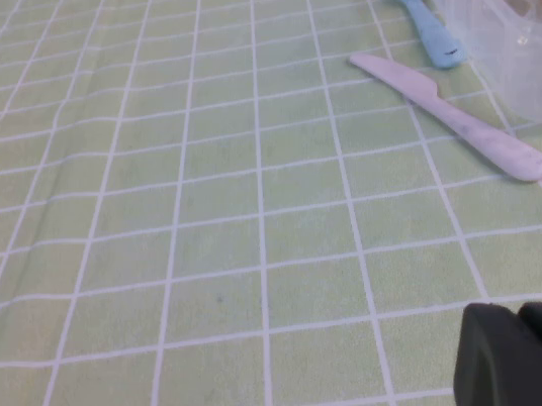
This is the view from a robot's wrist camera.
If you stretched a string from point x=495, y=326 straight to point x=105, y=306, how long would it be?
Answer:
approx. 23.4cm
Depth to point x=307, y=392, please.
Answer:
approx. 24.5cm
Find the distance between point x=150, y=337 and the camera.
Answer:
approx. 28.1cm
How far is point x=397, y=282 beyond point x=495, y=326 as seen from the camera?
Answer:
approx. 17.9cm
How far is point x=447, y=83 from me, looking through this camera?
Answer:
approx. 39.0cm
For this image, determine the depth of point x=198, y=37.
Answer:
approx. 51.0cm
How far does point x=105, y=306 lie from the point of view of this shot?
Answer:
approx. 30.0cm
